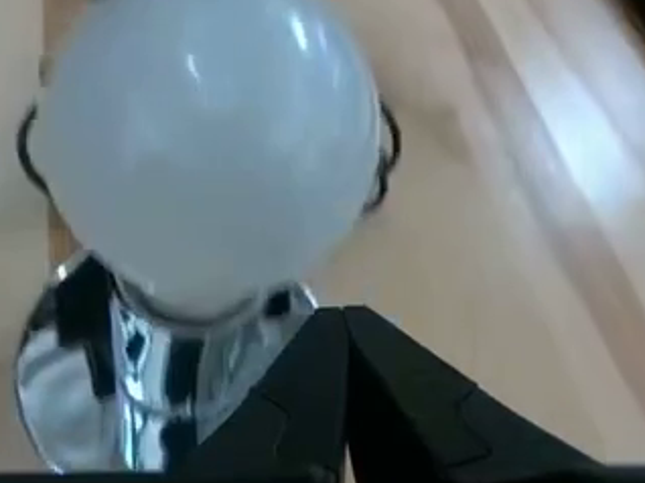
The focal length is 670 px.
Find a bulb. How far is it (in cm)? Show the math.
Location: (205, 134)
Endpoints: (89, 9), (330, 250)
Size in the image = √((330 - 89)² + (250 - 9)²) = 341 px
Actual size ≈ 6.3 cm
Distance = focal length × actual size / size in the image = 670 × 6.3 / 341 = 12.4 cm
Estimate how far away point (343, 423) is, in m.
0.07
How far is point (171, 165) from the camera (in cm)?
11.6
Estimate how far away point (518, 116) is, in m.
0.32
